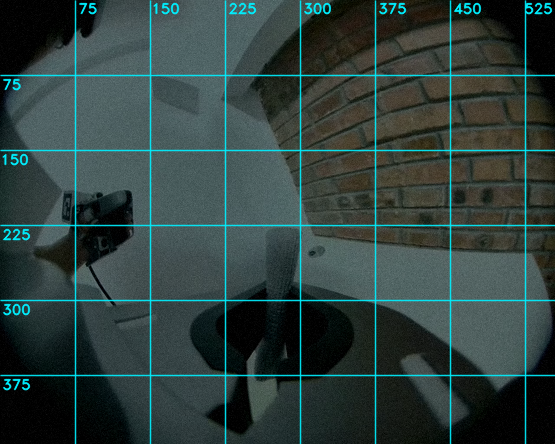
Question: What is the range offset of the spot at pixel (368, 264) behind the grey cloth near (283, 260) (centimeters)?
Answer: 23.3 cm

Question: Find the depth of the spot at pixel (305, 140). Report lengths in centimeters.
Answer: 39.1 cm

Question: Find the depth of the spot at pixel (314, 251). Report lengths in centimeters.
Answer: 48.2 cm

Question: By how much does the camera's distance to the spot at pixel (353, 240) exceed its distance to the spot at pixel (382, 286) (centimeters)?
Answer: 19.6 cm

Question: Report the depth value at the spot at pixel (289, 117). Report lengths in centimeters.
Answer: 38.3 cm

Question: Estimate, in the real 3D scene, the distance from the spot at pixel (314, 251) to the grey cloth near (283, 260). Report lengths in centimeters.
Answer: 43.0 cm

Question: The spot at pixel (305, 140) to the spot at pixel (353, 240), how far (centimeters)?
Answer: 38.9 cm

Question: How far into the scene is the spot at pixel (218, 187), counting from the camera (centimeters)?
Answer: 48.8 cm

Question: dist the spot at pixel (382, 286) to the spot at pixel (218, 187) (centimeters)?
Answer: 62.0 cm

